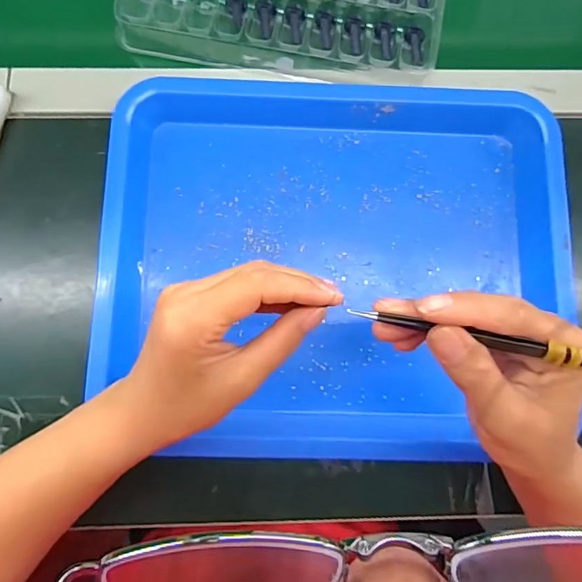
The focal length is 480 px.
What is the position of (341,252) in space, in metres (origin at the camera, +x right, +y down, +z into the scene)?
(0.038, -0.031, 0.364)

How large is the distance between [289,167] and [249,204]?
0.141 feet

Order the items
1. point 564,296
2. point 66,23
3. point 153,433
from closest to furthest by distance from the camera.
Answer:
point 153,433 → point 564,296 → point 66,23

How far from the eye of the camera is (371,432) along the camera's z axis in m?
0.36

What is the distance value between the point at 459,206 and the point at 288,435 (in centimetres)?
21.6

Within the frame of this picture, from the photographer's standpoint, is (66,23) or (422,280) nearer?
(422,280)

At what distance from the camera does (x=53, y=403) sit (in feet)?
1.15

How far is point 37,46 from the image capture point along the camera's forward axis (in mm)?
731

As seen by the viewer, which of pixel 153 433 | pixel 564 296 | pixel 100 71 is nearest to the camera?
pixel 153 433

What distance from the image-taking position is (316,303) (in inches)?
9.71

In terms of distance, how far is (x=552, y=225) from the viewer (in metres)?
0.35

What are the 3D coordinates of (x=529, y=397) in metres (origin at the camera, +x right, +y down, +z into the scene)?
(0.112, 0.049, 0.237)

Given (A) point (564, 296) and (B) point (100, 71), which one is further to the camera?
(B) point (100, 71)

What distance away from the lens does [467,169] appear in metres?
0.37

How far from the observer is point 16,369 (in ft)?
1.14

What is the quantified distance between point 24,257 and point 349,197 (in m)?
0.25

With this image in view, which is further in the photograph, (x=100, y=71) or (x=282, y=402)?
(x=100, y=71)

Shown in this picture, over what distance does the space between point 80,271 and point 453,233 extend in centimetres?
28.7

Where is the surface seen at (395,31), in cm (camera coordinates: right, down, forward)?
(8.3, -20.7, 36.3)

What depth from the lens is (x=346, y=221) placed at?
0.36 m

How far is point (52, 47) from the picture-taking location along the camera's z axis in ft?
2.45

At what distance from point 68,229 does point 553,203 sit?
1.185ft

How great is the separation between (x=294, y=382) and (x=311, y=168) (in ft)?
0.53
